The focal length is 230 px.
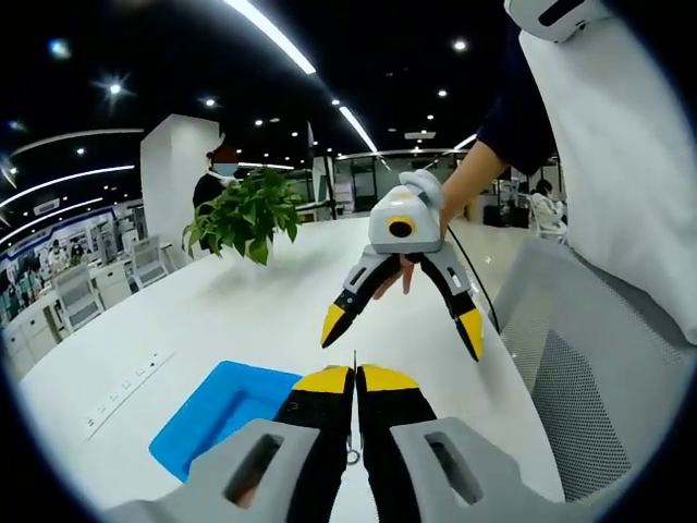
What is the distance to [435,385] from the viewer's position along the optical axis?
0.241 metres

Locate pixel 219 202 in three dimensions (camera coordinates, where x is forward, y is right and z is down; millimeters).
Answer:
(615, -419, -189)

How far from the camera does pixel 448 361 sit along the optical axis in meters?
0.276

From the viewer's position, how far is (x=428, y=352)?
11.91 inches

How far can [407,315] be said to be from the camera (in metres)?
0.405

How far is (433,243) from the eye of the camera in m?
0.228

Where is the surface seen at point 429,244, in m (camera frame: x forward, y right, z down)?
(0.230, 0.079, -0.019)

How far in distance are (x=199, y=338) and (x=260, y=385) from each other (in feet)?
0.786

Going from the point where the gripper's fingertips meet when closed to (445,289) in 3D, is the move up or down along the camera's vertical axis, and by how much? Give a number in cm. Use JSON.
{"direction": "up", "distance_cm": 3.1}

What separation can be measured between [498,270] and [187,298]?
3.097m

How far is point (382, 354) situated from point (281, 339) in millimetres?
176

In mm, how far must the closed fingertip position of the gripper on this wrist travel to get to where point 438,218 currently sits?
178

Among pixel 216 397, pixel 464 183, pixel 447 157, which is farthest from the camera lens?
pixel 447 157

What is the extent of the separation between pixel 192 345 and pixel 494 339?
53.3 centimetres

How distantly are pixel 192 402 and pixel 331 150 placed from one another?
5.752m

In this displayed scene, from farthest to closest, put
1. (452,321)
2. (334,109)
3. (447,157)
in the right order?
(447,157) → (334,109) → (452,321)

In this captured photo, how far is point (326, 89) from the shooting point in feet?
9.937

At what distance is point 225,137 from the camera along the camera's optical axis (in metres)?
3.143

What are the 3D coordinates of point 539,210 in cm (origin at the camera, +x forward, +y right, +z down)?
(165.4, 181.3, -50.3)

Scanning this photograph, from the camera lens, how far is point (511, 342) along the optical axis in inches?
11.66

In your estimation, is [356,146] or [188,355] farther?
[356,146]

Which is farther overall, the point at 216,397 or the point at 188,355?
the point at 188,355

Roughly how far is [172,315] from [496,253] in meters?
3.848

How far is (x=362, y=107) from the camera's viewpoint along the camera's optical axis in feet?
12.519

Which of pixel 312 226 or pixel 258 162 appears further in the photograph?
pixel 258 162

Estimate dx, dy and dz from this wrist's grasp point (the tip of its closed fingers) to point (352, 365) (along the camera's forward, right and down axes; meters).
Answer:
(0.180, -0.005, 0.084)

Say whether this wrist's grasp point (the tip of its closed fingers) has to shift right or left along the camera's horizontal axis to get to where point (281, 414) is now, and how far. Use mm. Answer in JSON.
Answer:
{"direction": "left", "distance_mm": 28}
